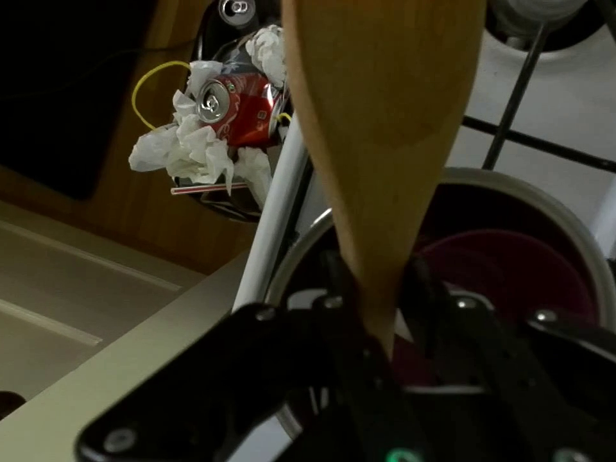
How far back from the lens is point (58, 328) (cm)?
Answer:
83.7
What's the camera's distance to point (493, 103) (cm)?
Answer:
34.6
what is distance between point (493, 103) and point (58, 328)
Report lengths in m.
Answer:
0.813
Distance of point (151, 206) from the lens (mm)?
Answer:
1324
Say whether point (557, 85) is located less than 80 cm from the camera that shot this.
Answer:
yes
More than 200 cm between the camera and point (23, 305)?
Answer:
no
